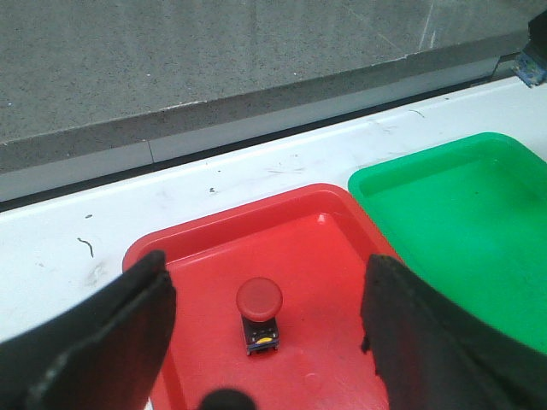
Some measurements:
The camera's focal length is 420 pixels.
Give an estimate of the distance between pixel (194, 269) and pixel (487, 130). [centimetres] About 48.1cm apart.
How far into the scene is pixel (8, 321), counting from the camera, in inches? Its depth is about 16.0in.
